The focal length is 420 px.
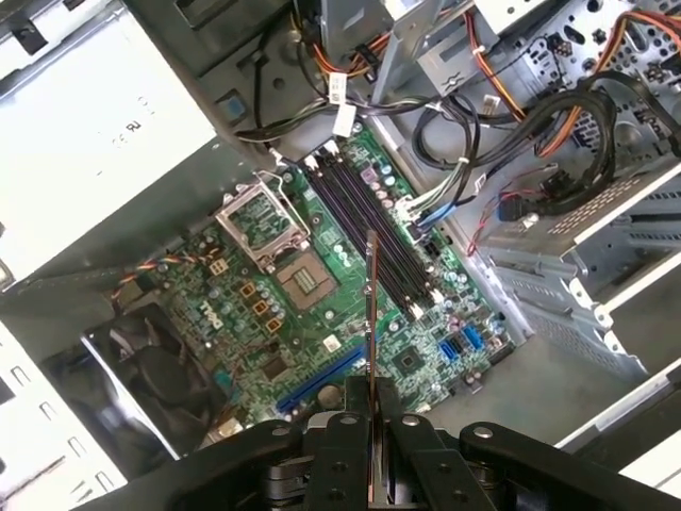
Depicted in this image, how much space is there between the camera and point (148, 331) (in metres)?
0.281

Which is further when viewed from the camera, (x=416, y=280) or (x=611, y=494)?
(x=416, y=280)

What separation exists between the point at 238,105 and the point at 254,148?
40 millimetres

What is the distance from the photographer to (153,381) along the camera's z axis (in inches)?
9.96

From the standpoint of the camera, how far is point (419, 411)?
14.56 inches

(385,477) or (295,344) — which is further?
(295,344)

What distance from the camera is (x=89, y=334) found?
222mm

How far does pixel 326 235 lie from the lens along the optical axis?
359mm

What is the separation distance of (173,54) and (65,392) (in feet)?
0.789

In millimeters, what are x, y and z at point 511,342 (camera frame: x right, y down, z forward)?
(150, 73, 370)

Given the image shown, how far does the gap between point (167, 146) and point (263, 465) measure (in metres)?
0.171

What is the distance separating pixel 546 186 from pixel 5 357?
375 mm

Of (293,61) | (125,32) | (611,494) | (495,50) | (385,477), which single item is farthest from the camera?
(293,61)

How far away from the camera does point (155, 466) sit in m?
0.232

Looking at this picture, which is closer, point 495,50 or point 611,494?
point 611,494

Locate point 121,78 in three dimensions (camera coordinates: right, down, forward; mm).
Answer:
(-111, -92, 211)

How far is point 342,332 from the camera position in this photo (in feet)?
1.200

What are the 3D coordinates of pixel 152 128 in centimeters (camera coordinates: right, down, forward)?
(-9.6, -6.7, 21.2)

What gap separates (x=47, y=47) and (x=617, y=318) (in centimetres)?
40.2

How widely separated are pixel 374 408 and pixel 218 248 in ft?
0.817

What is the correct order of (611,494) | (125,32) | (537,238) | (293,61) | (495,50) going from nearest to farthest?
(611,494) → (125,32) → (537,238) → (495,50) → (293,61)

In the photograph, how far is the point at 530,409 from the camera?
0.951 feet

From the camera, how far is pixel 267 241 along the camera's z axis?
35.7 cm
